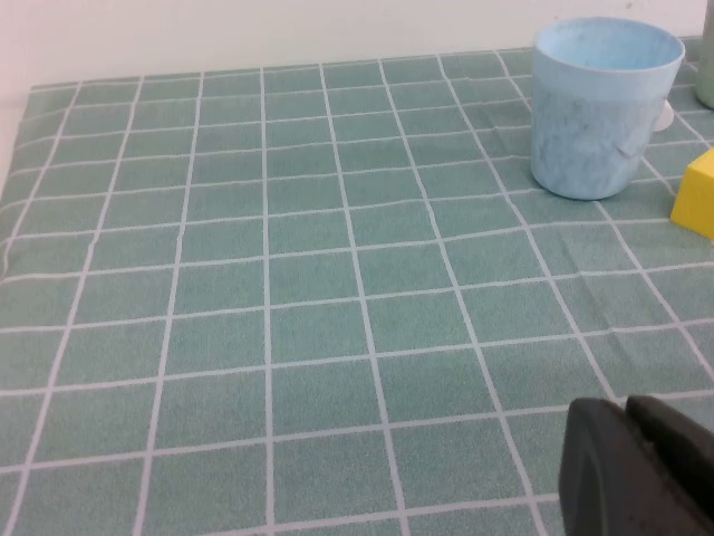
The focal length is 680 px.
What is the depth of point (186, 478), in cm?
26.5
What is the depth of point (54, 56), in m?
0.56
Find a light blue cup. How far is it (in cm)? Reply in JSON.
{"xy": [602, 106], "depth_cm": 35.5}
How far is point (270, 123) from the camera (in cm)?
49.6
